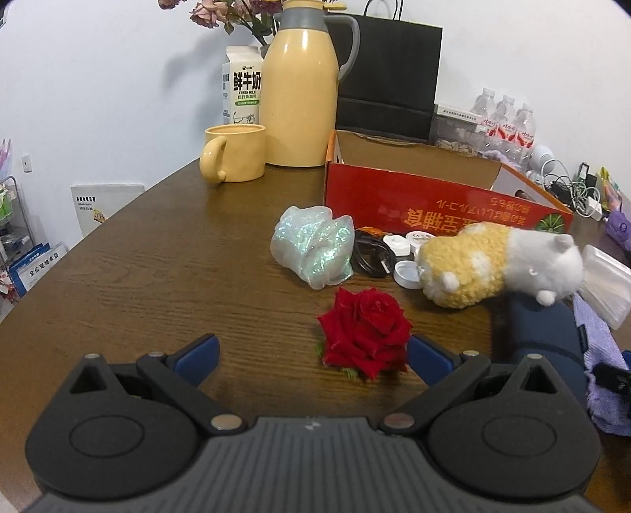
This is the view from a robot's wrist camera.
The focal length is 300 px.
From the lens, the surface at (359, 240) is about 263 millimetres away.
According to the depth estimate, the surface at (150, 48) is 583 millimetres from the camera.
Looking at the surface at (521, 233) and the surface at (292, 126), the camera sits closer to the surface at (521, 233).
